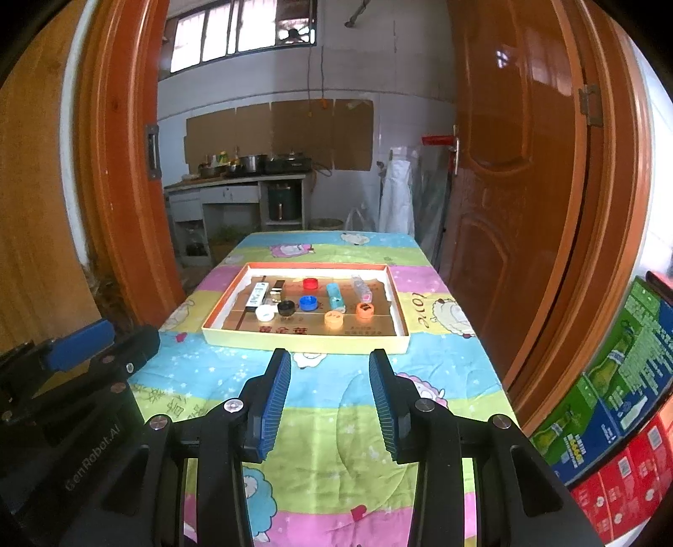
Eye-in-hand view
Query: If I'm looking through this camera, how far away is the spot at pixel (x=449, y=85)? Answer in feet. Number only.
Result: 5.4
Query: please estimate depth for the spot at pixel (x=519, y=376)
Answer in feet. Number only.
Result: 1.9
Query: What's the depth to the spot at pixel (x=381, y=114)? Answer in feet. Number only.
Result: 6.1
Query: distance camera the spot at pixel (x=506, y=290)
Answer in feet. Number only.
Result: 2.1
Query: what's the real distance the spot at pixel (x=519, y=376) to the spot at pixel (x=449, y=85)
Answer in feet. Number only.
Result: 7.9
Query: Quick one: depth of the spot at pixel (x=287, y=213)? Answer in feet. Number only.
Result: 6.3
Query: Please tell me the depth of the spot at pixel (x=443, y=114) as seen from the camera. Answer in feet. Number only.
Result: 5.9
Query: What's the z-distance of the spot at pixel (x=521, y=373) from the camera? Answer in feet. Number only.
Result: 1.9
